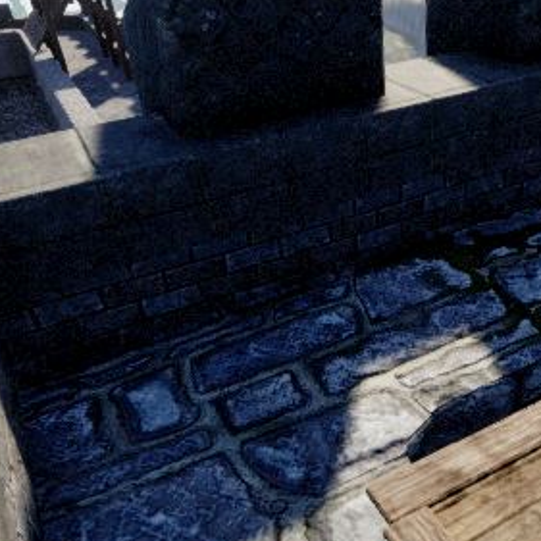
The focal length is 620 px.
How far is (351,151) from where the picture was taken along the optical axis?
3.92 metres

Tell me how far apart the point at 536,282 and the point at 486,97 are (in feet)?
4.29

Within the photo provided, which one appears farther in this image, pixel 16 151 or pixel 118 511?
pixel 16 151

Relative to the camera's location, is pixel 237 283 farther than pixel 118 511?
Yes

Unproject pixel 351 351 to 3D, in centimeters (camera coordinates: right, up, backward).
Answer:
(48, -48, -352)

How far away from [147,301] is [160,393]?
0.64 meters

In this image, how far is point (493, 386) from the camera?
3156mm

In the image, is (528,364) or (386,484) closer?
(386,484)

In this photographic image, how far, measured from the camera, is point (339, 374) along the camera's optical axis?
11.0ft

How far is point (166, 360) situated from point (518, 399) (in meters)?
2.06

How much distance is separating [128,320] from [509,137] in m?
2.91

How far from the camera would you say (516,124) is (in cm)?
432

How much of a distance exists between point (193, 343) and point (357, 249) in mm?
1304

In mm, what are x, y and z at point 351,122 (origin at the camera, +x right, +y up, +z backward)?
(516, 894, -3828)

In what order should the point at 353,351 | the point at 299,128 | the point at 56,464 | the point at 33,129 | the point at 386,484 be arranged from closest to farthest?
the point at 386,484 < the point at 56,464 < the point at 353,351 < the point at 299,128 < the point at 33,129

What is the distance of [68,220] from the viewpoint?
3.47m

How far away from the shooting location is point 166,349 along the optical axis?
3.80 m

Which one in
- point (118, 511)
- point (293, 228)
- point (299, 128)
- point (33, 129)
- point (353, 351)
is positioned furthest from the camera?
point (33, 129)

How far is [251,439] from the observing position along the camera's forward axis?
3.05 meters

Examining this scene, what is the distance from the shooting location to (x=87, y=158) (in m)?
3.71

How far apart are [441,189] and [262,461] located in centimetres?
241

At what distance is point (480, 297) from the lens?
12.4 ft

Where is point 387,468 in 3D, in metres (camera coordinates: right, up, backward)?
(0.55, -0.93, -2.75)
